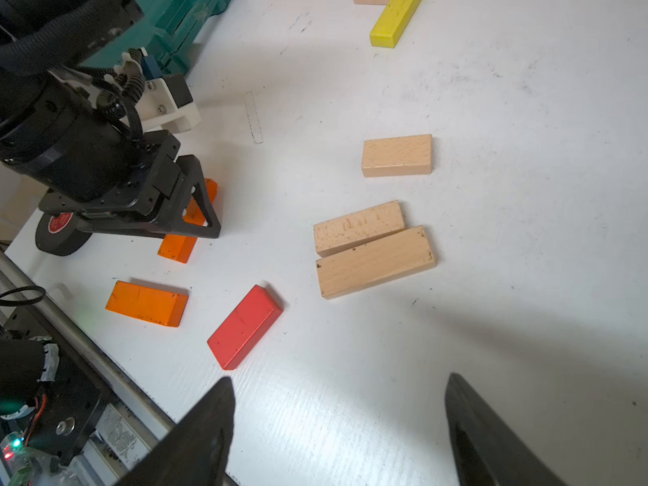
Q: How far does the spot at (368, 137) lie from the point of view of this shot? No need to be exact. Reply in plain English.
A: 11 in, roughly.
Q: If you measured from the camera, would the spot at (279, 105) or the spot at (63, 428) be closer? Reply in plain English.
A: The spot at (63, 428) is nearer.
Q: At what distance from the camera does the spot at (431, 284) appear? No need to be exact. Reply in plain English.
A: Roughly 8 in from the viewpoint.
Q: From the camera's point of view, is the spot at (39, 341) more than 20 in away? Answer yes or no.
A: no
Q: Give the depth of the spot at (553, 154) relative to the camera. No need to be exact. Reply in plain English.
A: It's 8 in away.
